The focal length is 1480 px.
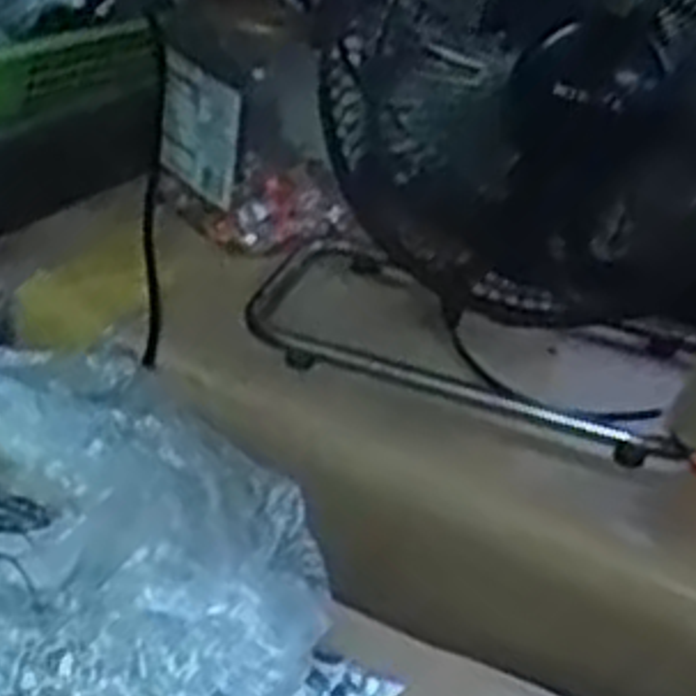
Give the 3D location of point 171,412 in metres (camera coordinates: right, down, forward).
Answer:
(-0.079, 0.029, 0.657)

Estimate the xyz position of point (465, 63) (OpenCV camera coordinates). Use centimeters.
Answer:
(6.2, -15.2, 81.6)

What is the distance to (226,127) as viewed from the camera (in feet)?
3.215

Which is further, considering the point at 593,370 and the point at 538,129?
the point at 593,370

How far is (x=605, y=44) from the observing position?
818mm

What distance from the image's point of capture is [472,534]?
830 millimetres

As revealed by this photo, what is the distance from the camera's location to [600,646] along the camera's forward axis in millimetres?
828

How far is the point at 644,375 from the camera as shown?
3.181ft

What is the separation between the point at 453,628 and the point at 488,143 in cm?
28.6

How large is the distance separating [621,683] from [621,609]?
5.1 centimetres

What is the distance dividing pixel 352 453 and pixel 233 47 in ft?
1.090

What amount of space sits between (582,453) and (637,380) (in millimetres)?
126

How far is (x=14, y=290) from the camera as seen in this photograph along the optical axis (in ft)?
3.126

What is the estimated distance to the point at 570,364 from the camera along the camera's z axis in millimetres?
947

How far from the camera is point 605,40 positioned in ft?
2.674

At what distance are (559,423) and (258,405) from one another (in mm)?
176

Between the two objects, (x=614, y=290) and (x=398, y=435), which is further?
(x=614, y=290)

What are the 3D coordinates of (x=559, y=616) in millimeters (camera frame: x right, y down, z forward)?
(118, 150, 829)

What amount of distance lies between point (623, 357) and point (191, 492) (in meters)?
0.425

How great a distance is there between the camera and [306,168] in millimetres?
1048

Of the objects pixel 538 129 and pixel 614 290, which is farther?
pixel 614 290
